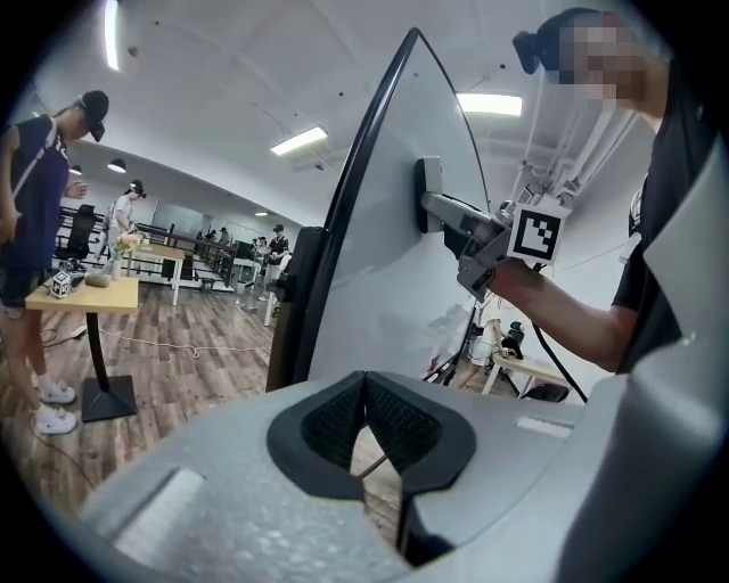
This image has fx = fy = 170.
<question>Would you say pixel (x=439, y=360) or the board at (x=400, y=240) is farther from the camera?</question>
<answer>pixel (x=439, y=360)</answer>
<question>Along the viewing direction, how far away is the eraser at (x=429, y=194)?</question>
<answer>206 millimeters</answer>
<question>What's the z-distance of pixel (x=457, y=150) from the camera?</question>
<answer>373 millimeters</answer>
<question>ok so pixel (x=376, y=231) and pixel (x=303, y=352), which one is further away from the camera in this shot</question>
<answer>pixel (x=376, y=231)</answer>
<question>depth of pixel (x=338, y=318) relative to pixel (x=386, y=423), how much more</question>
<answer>119 millimeters</answer>
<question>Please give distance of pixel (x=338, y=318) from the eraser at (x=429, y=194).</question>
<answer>202 millimeters</answer>
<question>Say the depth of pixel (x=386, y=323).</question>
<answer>285 millimeters</answer>
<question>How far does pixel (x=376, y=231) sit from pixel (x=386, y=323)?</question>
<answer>152 millimeters</answer>
